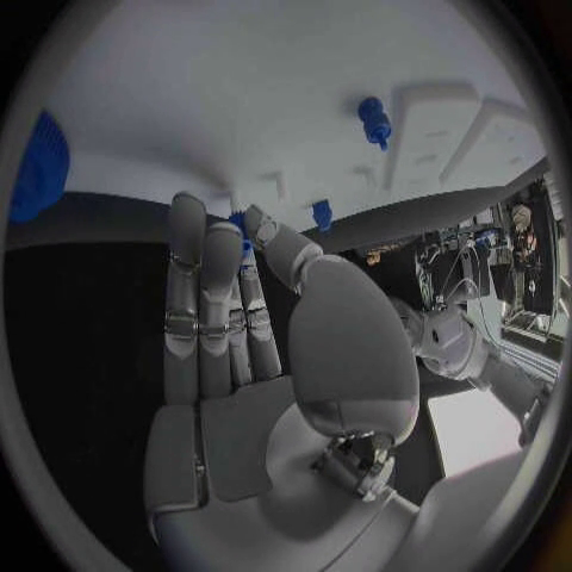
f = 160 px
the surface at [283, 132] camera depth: 72mm
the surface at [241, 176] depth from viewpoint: 103mm
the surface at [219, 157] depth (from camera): 80mm
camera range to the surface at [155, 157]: 62mm
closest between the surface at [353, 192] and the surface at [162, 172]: the surface at [162, 172]
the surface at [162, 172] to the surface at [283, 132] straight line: 75mm
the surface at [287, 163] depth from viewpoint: 98mm
